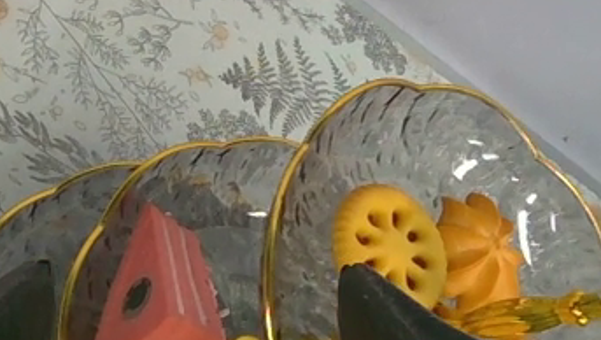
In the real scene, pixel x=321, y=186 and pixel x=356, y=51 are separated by 41.3 cm, point to point.
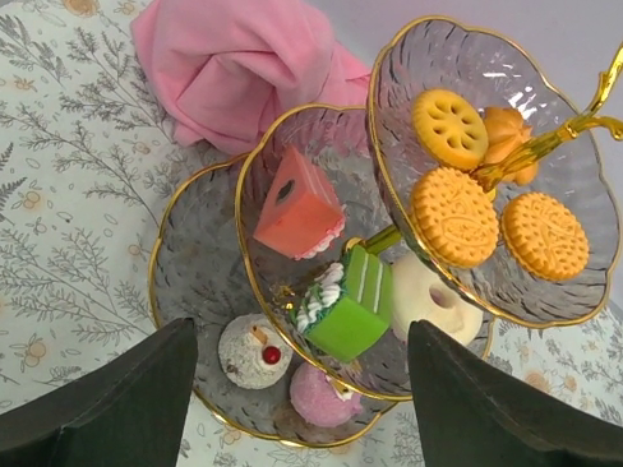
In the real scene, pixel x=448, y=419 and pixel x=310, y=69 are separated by 32.0 cm, point to point.
